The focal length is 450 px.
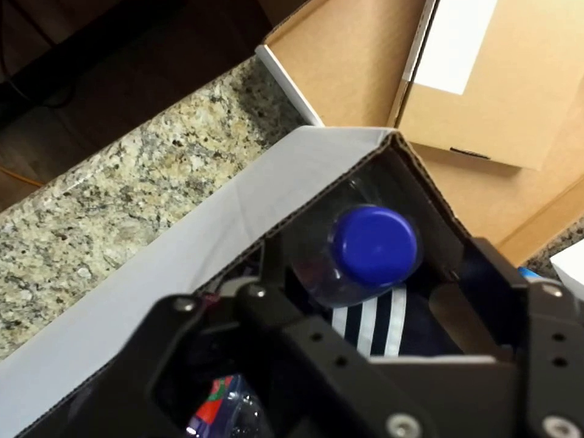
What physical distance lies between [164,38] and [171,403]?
1232mm

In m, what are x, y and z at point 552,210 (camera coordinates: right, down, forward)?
(0.282, -0.010, 0.479)

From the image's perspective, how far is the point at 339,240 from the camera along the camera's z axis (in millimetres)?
164

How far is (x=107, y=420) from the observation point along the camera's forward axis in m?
0.079

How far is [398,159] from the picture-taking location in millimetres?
185

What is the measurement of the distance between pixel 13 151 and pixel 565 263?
125.9cm

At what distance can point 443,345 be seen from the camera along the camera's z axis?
0.300 metres

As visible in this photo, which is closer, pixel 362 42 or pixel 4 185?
pixel 362 42

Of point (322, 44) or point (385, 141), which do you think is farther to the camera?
point (322, 44)

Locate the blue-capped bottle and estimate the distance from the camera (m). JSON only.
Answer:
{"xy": [371, 249], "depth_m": 0.162}

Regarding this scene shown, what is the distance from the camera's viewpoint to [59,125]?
1180 millimetres

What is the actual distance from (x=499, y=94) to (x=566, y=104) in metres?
0.071

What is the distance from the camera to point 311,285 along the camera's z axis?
215mm

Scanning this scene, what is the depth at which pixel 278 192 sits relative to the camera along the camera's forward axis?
22.5cm

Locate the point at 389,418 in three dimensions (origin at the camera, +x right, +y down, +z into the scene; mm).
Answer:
(15, 32, 71)

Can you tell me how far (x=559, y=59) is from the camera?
406mm

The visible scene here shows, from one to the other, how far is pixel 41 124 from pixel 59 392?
1173 mm

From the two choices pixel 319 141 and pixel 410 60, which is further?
pixel 410 60
